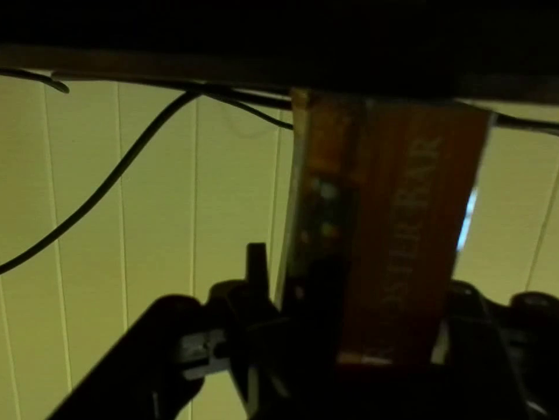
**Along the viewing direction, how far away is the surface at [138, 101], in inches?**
16.2

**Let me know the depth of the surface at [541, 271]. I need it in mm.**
411

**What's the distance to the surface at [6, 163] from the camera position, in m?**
0.453

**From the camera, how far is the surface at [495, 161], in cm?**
38.7

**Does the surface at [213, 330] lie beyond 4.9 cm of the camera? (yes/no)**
yes

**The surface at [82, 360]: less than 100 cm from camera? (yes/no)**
yes

